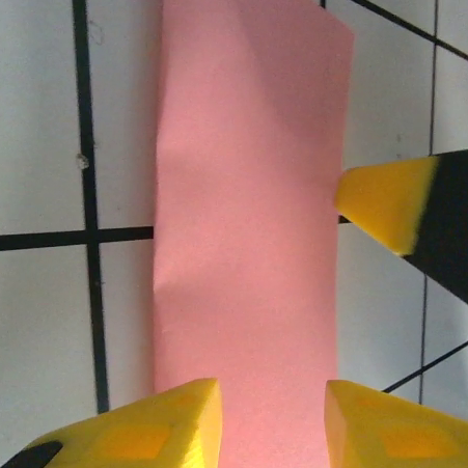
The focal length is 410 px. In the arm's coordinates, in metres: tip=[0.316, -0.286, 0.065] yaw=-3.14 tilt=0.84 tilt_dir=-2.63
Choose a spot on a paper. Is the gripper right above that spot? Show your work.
Paper: pixel (247, 205)
Spot straight below the gripper: (153, 344)
Error right in the picture ≈ 0.039 m
Error up in the picture ≈ 0.045 m
Picture right, in the arm's axes = (cos(yaw), sin(yaw)) = (cos(-3.14), sin(-3.14)) = (-1.000, -0.002)
Picture up, in the arm's axes = (-sin(yaw), cos(yaw)) = (0.002, -1.000)
Move = error right × picture right + error up × picture up = 0.039 × (-1.000, -0.002) + 0.045 × (0.002, -1.000) = (-0.039, -0.045) m
Goal = tip + move = (0.316, -0.286) + (-0.039, -0.045) = (0.277, -0.331) m
Length of the move = √((-0.039)² + (-0.045)²) = 0.060 m
Lined up (within 0.02 m)? 0.060 ≥ 0.02, so no
